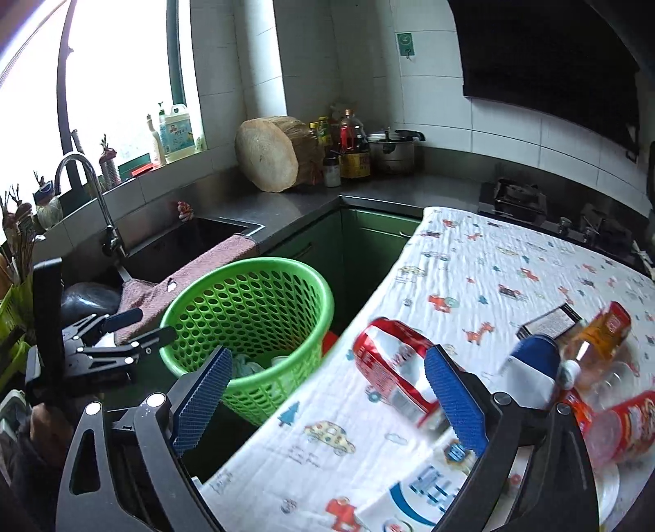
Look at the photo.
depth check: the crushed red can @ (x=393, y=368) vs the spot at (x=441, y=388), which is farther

The crushed red can @ (x=393, y=368), by depth.

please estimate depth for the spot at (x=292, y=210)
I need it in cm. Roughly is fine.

The depth is 74cm.

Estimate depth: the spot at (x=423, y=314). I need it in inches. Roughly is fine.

13in from the camera.

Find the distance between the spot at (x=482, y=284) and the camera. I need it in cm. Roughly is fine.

Close to 35cm.

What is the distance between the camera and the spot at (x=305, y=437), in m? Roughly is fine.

The depth is 0.20m.

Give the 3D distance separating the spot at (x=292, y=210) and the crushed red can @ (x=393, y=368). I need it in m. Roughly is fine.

Estimated: 0.63m.

